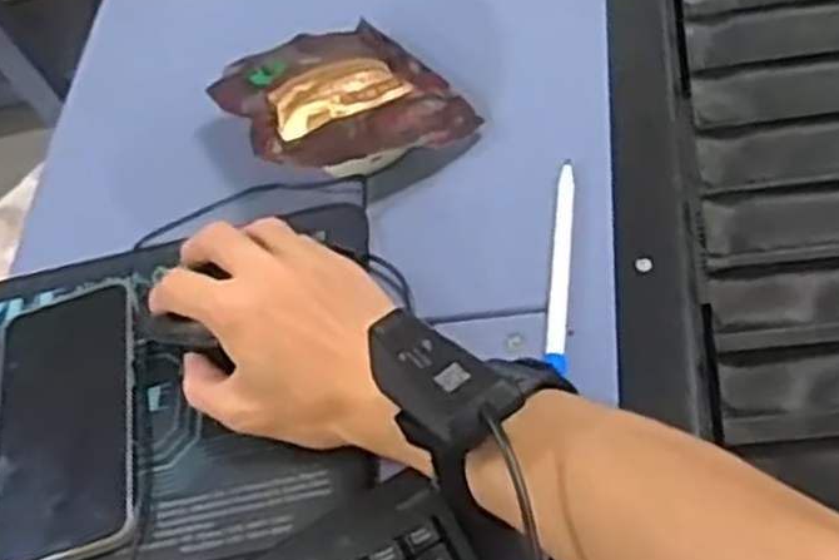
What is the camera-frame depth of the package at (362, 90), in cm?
60.2
